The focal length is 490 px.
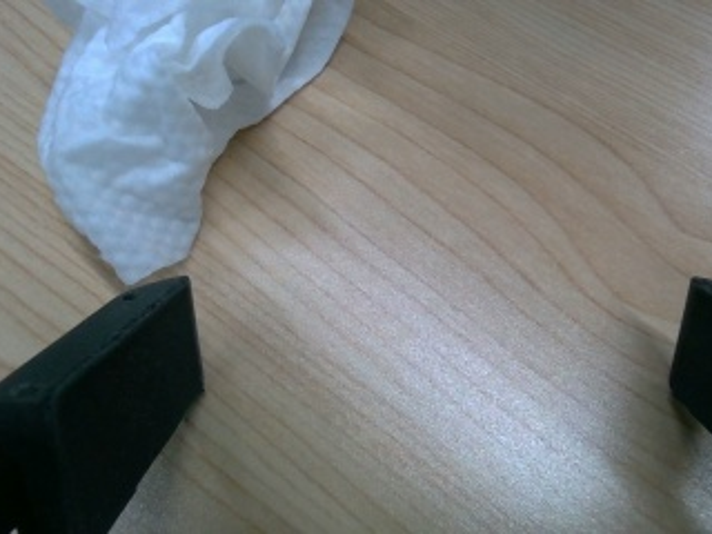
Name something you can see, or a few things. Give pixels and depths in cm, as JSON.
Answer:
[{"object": "tissue", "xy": [181, 110], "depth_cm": 10.0}]

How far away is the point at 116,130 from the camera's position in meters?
0.098

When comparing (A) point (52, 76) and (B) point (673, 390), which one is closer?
(B) point (673, 390)

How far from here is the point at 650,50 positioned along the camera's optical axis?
133mm

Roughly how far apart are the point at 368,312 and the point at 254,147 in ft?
0.178

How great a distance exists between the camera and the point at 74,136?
9.7 centimetres

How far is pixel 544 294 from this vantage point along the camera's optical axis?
0.104 m

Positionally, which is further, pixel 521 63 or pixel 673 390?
pixel 521 63

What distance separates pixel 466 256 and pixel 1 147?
0.407 ft

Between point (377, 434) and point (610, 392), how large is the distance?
4.8 centimetres

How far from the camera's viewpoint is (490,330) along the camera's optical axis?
0.335 ft

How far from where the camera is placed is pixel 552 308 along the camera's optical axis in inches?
4.05

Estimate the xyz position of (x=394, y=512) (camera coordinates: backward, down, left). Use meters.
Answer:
(-0.090, 0.046, -0.007)

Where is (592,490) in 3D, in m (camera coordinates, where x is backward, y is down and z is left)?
(-0.088, 0.043, -0.045)

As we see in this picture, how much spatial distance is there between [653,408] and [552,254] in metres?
0.038

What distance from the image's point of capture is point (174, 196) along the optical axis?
0.106 metres

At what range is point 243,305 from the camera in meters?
0.109
